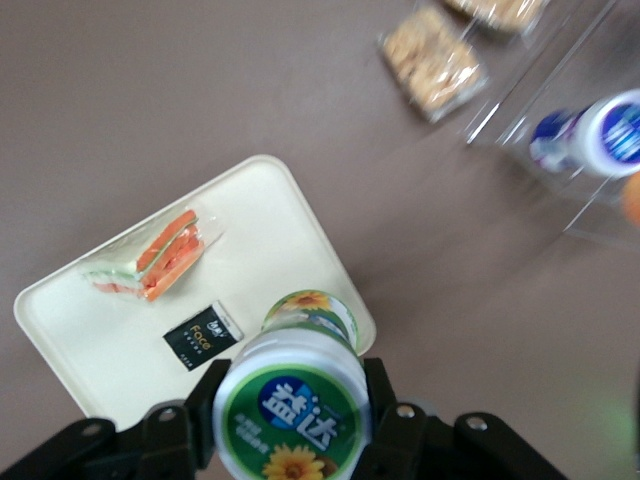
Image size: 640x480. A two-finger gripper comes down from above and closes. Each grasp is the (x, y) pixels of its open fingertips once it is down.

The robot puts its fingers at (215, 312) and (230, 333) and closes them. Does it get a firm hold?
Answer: No

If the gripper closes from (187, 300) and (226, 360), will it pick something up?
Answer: Yes

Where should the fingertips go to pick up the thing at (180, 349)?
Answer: [[186, 307], [221, 358]]

